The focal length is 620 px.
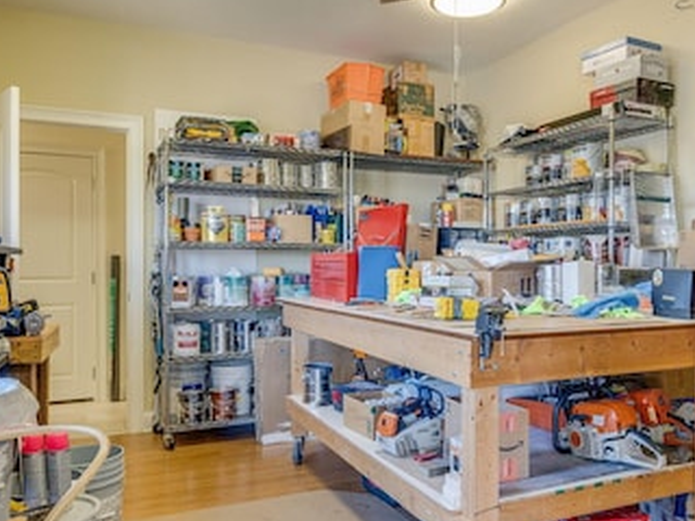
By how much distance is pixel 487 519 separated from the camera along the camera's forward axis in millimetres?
1759

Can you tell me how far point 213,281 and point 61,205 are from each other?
2023 millimetres

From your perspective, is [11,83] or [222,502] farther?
[11,83]

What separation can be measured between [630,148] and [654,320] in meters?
2.00

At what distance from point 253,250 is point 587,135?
7.87ft

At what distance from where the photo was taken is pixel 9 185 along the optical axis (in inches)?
125

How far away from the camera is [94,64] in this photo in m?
4.23

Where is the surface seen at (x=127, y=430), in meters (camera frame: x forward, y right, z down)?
(4.29, -1.48, 1.16)

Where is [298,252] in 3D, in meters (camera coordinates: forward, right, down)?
(4.71, -0.36, -0.05)

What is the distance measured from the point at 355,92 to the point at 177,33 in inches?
51.0

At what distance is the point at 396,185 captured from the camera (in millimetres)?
5029

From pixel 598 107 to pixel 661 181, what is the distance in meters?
0.56

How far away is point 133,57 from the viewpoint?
14.2 ft

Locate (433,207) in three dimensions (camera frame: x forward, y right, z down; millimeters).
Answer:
(4978, 701, -421)

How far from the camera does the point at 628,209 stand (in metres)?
3.40

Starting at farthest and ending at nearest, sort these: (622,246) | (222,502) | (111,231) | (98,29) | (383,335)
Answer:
(111,231) > (98,29) > (622,246) > (222,502) > (383,335)

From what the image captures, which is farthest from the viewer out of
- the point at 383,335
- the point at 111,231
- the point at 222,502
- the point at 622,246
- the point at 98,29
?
the point at 111,231

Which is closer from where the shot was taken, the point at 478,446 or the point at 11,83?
the point at 478,446

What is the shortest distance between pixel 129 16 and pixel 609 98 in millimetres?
3016

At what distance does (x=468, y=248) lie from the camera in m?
2.73

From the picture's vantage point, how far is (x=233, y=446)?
388cm

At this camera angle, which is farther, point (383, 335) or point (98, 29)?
point (98, 29)

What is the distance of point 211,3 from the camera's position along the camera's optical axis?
12.7 ft
